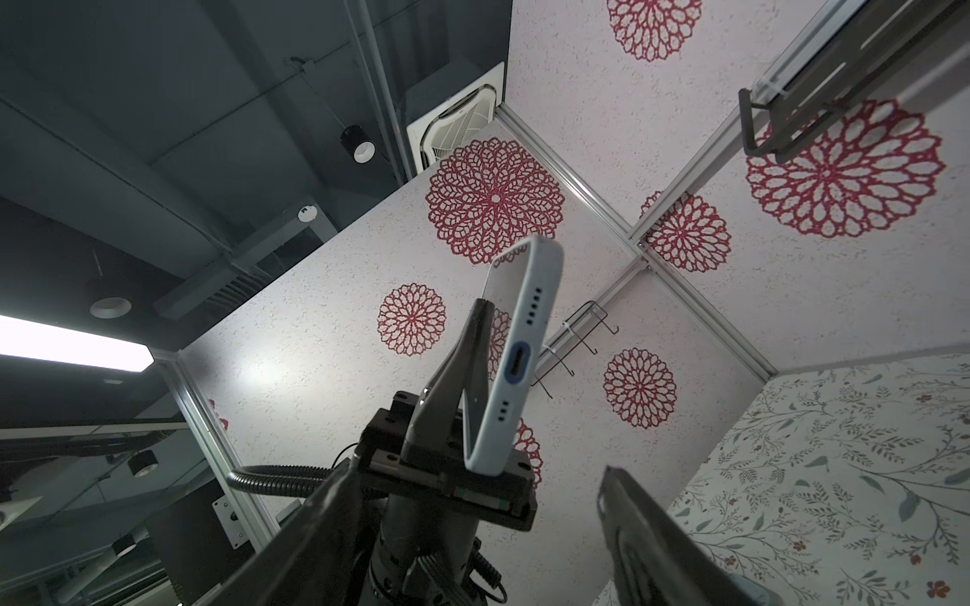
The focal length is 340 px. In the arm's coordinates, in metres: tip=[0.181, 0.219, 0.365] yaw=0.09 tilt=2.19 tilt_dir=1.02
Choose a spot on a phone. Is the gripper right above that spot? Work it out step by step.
Phone: pixel (486, 434)
Spot straight below the gripper: below the picture
Offset right in the picture ≈ 0.010 m
Offset up in the picture ≈ 0.002 m
Picture right, in the arm's axes = (cos(yaw), sin(yaw)) = (cos(0.09), sin(0.09)) = (0.996, 0.090)
Picture up, in the arm's axes = (-sin(yaw), cos(yaw)) = (-0.090, 0.996)
Move = offset right × picture right + offset up × picture up = 0.010 × (0.996, 0.090) + 0.002 × (-0.090, 0.996) = (0.010, 0.003) m
Goal = tip + move = (0.181, 0.219) + (0.010, 0.003) = (0.191, 0.222) m
Length of the move = √(0.010² + 0.003²) = 0.010 m
Lined up (within 0.02 m)? 0.010 < 0.02, so yes
